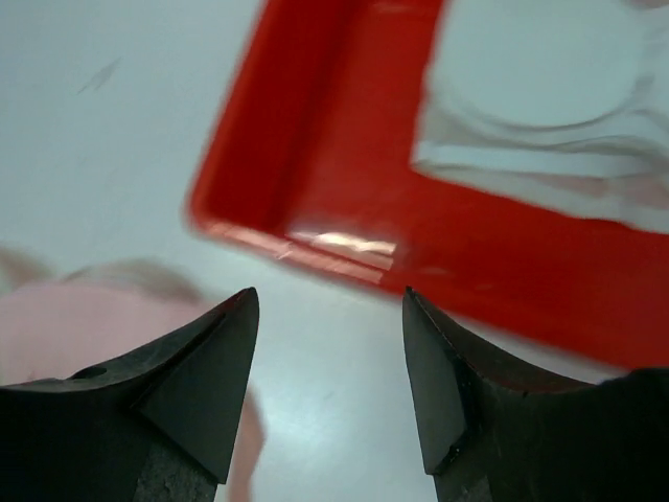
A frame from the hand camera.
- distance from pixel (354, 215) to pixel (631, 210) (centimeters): 18.8
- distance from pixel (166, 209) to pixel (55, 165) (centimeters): 13.4
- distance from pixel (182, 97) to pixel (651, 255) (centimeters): 39.0
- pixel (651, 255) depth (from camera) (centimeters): 26.5
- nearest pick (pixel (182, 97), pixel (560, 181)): pixel (560, 181)
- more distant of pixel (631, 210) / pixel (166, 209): pixel (166, 209)
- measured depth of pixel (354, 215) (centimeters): 31.2
